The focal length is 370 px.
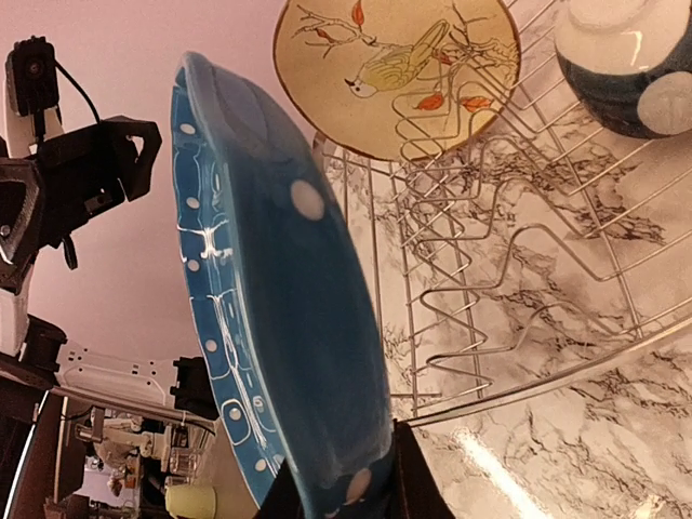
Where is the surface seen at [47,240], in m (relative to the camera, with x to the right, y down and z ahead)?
(-0.196, -0.011, 0.200)

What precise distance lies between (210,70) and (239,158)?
1.24 inches

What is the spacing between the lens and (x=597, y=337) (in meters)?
0.180

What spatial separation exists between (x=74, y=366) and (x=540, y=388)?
1.896 ft

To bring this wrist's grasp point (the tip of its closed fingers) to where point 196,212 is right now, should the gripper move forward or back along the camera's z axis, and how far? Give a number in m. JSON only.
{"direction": "forward", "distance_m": 0.102}

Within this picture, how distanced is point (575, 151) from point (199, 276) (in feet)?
0.889

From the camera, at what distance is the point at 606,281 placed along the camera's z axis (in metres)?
0.185

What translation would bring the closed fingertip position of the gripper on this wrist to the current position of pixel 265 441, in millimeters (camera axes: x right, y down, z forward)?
(-40, 48, 88)

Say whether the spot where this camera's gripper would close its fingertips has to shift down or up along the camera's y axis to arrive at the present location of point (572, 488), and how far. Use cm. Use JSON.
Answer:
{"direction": "down", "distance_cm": 8.2}

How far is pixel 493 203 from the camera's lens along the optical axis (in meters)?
0.288

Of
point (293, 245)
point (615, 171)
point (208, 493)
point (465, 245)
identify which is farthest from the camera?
point (208, 493)

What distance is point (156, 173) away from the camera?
1.986ft

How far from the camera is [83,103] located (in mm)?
506

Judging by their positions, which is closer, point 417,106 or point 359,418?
point 359,418

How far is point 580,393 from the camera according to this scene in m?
0.178

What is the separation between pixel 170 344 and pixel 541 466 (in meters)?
0.723

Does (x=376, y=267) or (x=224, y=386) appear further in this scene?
(x=376, y=267)

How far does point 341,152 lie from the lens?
61.2cm

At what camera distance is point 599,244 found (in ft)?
0.641

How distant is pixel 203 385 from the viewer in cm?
51.6

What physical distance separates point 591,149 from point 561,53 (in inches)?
3.24

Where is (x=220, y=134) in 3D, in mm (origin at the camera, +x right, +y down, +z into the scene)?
(-21, -22, 62)

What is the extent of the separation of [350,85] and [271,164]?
0.278m

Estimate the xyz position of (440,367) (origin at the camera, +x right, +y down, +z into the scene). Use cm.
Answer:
(8.4, 9.0, 28.6)

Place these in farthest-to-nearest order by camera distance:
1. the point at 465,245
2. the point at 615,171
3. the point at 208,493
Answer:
the point at 208,493 → the point at 465,245 → the point at 615,171

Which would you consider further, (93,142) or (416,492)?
(93,142)

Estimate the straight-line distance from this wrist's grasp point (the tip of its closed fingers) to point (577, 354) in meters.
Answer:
0.173
